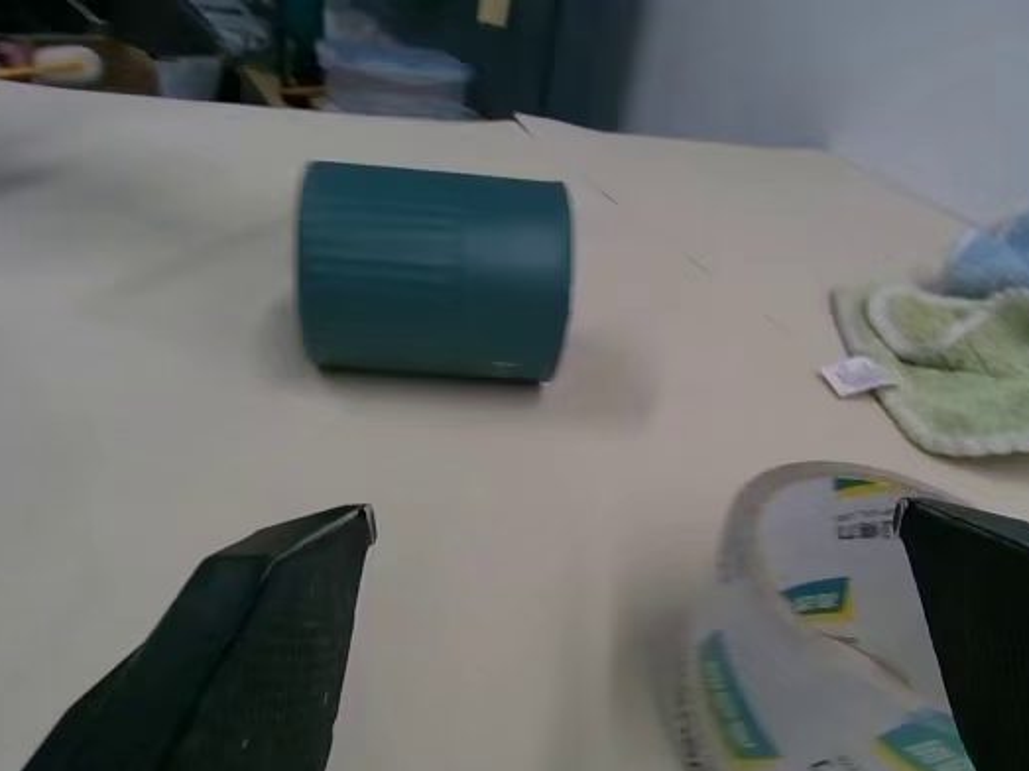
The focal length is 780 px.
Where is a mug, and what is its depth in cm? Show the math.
Location: (435, 272)
Edges: (297, 264), (570, 282)
Size in the image = √((570 - 297)² + (282 - 264)²) = 274 px
True size ≈ 9.3 cm
Distance = focal length · true size / size in the image = 780 · 9.3 / 274 = 26.5 cm
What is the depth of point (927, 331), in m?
0.426
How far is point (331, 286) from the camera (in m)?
0.262
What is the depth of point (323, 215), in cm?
26.1
